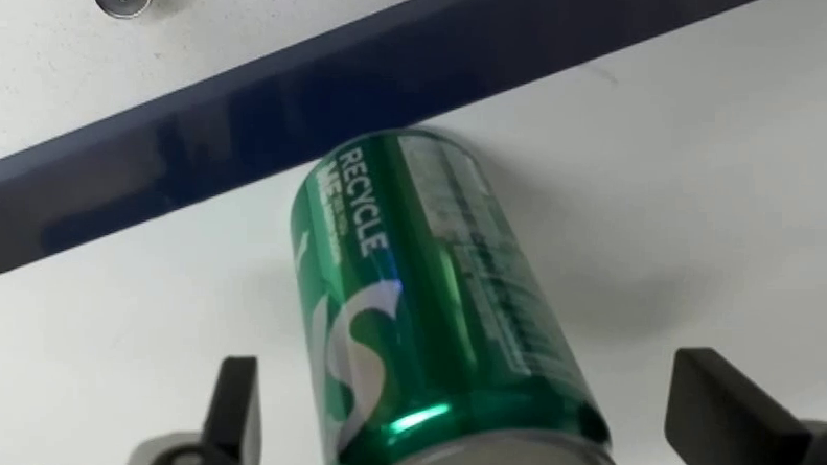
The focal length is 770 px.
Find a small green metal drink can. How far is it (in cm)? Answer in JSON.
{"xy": [439, 316], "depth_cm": 15.3}
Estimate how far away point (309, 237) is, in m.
0.19
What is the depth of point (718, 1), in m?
0.20
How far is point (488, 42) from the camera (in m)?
0.22
